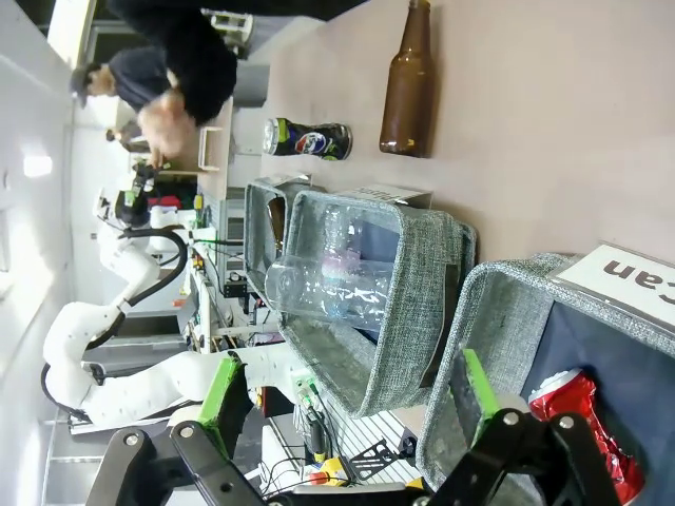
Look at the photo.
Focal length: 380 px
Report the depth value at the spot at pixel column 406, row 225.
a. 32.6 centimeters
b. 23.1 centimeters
a
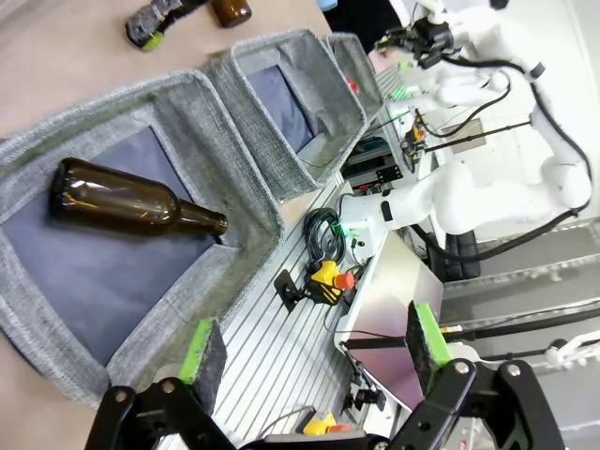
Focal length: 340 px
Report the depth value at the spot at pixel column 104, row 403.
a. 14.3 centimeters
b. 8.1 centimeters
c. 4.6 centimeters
b
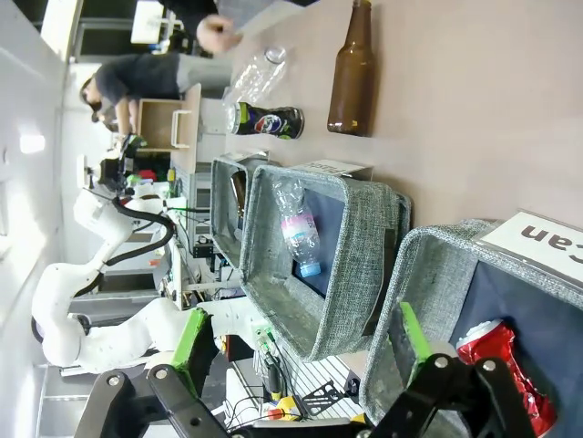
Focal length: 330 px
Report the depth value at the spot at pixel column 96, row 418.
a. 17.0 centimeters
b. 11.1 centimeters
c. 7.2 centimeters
c
